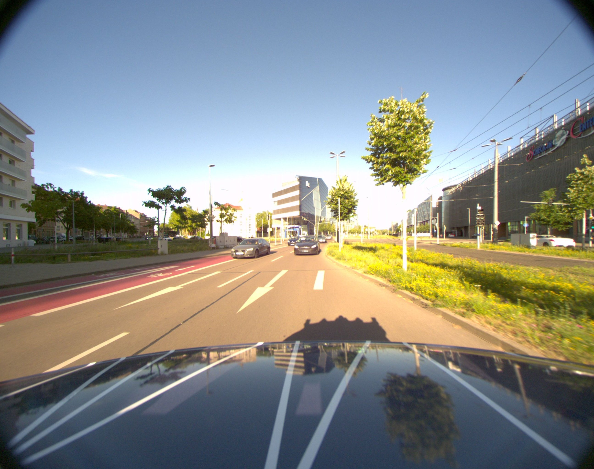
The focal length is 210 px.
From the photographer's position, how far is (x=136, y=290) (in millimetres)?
6922

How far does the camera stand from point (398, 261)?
1172cm

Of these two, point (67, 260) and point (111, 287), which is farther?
point (67, 260)

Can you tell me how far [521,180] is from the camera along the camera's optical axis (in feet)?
184

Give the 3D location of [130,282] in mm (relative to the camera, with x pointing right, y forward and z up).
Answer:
(-6545, 8166, -1796)

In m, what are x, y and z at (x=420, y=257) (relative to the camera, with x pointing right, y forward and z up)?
(7.51, 12.79, -1.25)

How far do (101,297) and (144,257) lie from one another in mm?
10741

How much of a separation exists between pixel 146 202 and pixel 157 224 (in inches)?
1485

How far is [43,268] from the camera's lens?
10671mm

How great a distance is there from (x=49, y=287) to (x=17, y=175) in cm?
3676

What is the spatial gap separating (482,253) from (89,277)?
2557 centimetres

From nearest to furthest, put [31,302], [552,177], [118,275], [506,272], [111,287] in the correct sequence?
[31,302]
[111,287]
[506,272]
[118,275]
[552,177]

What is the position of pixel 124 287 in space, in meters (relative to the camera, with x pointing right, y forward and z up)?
(-6.20, 7.44, -1.79)

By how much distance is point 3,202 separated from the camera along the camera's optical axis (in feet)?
88.0

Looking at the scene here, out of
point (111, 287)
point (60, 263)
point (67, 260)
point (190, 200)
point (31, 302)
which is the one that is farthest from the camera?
point (190, 200)

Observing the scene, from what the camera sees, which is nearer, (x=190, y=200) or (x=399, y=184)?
(x=399, y=184)

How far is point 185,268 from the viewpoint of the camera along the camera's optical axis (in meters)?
11.4

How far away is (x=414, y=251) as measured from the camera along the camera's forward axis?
15.2m

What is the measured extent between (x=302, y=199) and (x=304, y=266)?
64.1 meters

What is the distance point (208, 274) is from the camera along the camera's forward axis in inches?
374

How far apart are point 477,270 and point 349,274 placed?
5430 mm

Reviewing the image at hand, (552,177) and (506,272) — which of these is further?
(552,177)

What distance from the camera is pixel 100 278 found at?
9.08 metres
